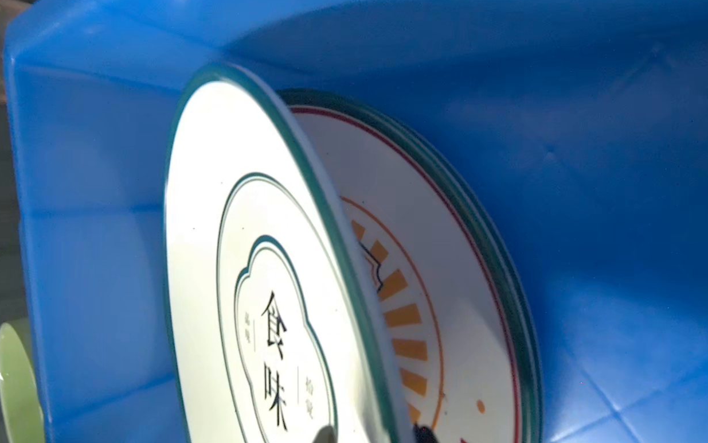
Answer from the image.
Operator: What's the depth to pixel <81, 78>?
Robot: Approx. 17.4 centimeters
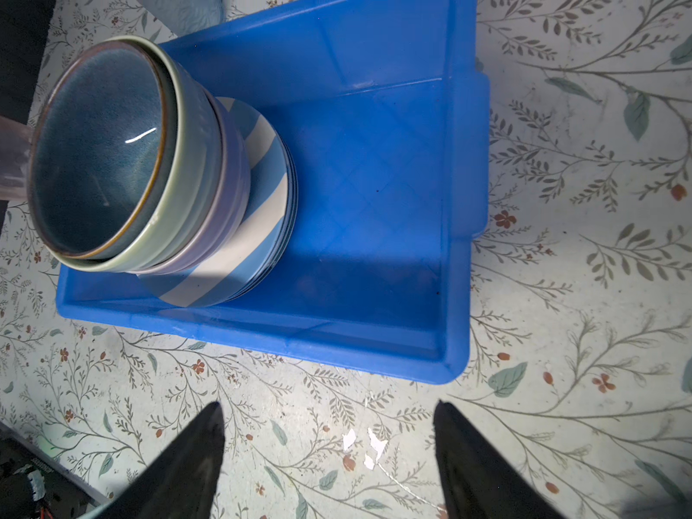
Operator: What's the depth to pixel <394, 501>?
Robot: Approx. 25.2 centimeters
